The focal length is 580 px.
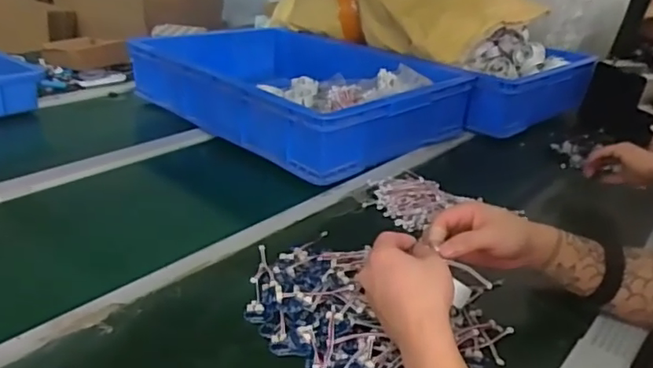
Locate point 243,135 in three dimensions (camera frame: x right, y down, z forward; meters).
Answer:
(-0.146, -0.085, 1.025)

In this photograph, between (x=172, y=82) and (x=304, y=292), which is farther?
(x=172, y=82)

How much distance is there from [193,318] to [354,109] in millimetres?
440

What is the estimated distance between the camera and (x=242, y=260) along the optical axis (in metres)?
0.68

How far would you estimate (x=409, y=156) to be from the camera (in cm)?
102.3

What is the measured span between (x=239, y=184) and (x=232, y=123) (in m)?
0.11

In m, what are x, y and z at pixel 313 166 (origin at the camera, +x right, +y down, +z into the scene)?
(-0.019, -0.027, 0.894)

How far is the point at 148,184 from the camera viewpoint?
1.03 metres

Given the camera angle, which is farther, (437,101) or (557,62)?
(557,62)

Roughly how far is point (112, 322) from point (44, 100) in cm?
76.3

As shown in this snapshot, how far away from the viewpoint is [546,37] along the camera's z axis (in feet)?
5.06

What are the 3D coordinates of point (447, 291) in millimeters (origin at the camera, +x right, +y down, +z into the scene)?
(102, 91, 492)

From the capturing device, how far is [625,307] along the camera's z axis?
2.115ft

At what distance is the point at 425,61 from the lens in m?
1.20

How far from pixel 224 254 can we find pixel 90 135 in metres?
0.77

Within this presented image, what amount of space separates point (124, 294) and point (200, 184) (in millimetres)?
458

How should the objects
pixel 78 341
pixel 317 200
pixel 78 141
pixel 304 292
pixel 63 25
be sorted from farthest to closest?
pixel 63 25, pixel 78 141, pixel 317 200, pixel 304 292, pixel 78 341

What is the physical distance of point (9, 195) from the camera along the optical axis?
2.712 feet

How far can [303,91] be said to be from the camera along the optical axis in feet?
3.67

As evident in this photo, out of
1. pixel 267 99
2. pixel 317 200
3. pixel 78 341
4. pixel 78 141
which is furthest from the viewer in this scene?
pixel 78 141

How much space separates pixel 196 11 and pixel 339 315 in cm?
206.8

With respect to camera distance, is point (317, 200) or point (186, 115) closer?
point (317, 200)

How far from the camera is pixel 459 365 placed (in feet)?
1.46
